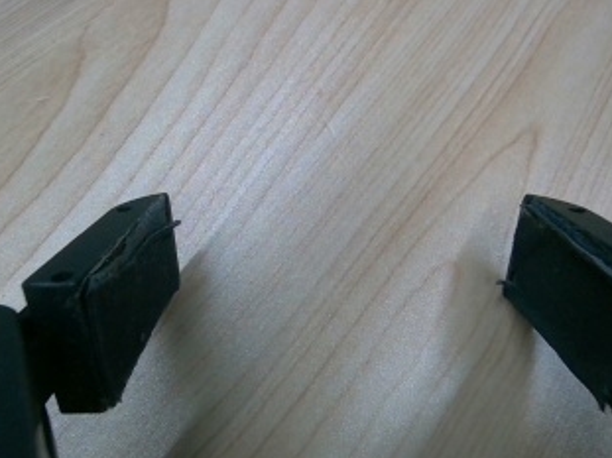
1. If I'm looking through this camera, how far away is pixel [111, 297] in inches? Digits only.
2.7
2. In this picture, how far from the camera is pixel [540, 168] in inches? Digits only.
4.5
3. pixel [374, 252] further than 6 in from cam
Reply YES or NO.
NO
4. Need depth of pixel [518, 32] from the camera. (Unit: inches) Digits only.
5.3
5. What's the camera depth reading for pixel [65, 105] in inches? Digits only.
4.9
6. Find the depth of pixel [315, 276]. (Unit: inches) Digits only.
4.0
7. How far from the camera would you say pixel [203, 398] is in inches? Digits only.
3.6
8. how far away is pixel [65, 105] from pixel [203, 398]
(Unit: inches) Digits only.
3.6
